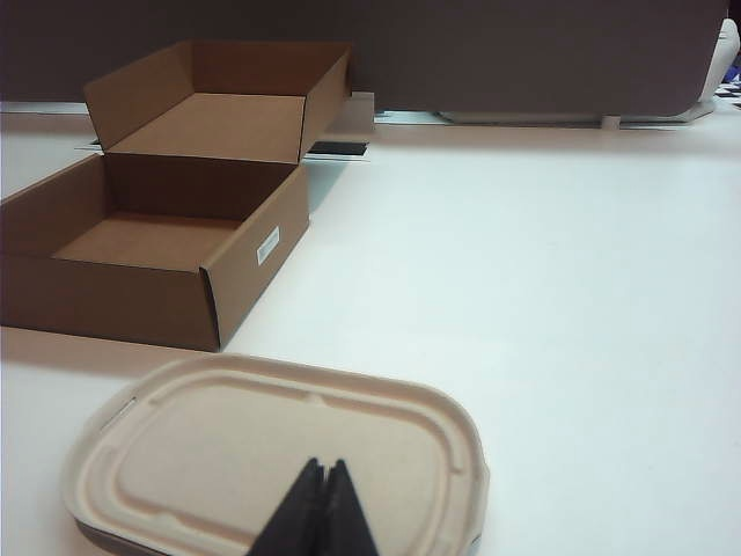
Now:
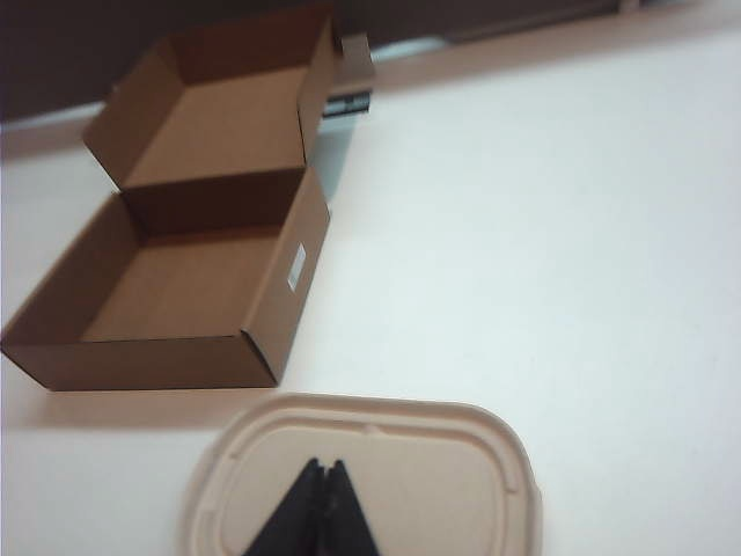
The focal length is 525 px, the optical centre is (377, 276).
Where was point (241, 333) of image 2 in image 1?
[200, 270]
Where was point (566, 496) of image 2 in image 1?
[514, 486]
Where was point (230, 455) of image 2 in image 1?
[151, 401]
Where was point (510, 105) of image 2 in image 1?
[495, 173]
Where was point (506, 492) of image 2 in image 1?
[450, 472]
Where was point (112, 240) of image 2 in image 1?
[81, 197]
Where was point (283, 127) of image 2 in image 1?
[282, 135]
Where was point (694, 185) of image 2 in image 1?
[658, 254]
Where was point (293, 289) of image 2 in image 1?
[260, 262]
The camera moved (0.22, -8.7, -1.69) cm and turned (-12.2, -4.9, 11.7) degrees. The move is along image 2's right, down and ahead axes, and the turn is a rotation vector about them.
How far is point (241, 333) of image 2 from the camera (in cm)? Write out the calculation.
In image 1: (200, 270)
Lens distortion: small
With the camera's turn undone = (200, 270) rotated by (12.2, 4.9, -11.7) degrees = (237, 190)
Shift in y = 190 − 333 = -143 px
Pixels from centre = 190 − 276 = -86 px
Depth = (focal length × move down − pixels from centre × move ahead) ÷ shift = (525 × (-8.7) − (-86) × (-1.69)) ÷ (-143) = (-4567.5 − 145.34) ÷ (-143) = -4712.84 ÷ (-143) = 33.0 cm
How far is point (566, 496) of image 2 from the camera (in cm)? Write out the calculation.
In image 1: (514, 486)
Lens distortion: small
With the camera's turn undone = (514, 486) rotated by (12.2, 4.9, -11.7) degrees = (582, 334)
Shift in y = 334 − 496 = -162 px
Pixels from centre = 334 − 276 = 58 px
Depth = (focal length × move down − pixels from centre × move ahead) ÷ shift = (525 × (-8.7) − 58 × (-1.69)) ÷ (-162) = (-4567.5 − (-98.02)) ÷ (-162) = -4469.48 ÷ (-162) = 27.6 cm
